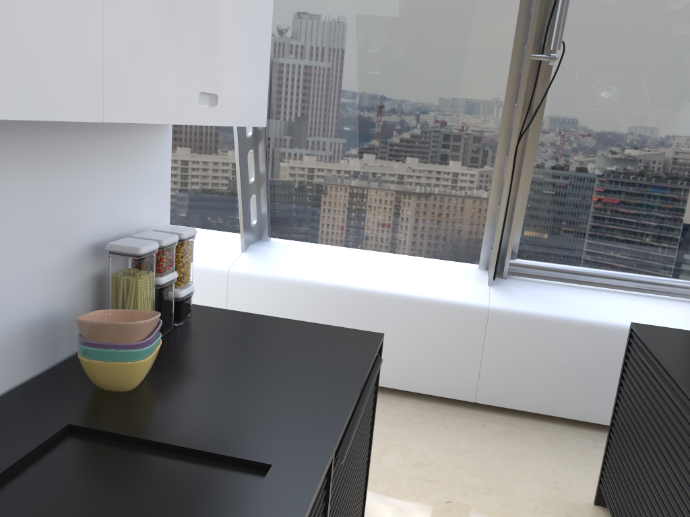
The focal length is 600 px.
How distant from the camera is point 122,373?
1446mm

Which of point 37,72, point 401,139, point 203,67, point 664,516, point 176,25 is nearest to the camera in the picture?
point 37,72

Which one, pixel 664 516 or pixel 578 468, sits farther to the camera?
pixel 578 468

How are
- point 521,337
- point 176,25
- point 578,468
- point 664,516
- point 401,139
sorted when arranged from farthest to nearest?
1. point 401,139
2. point 521,337
3. point 578,468
4. point 664,516
5. point 176,25

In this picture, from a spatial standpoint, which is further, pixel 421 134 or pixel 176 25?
pixel 421 134

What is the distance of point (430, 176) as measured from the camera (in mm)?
3583

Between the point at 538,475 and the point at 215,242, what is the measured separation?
2.34 meters

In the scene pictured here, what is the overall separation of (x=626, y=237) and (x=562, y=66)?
108 cm

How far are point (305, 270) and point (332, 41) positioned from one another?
1.32 meters

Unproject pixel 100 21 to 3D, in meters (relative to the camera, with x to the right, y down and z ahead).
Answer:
(-0.44, -0.43, 1.08)

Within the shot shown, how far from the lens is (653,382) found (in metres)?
2.16

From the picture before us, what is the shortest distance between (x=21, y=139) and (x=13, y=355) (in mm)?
525

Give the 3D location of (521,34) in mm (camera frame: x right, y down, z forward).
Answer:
(914, -1158, 3088)

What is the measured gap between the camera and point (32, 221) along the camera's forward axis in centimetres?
146

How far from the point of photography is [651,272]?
3.56 meters

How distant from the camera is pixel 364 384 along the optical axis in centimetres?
179

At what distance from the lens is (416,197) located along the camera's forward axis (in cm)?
367

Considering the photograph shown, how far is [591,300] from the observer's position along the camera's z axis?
338cm

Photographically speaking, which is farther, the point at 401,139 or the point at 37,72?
the point at 401,139

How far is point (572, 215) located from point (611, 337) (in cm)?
75

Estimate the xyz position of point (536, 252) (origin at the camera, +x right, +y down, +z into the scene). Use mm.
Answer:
(1175, -35, 3664)

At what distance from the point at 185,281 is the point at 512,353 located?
2046mm

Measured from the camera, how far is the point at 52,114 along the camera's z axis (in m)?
0.99
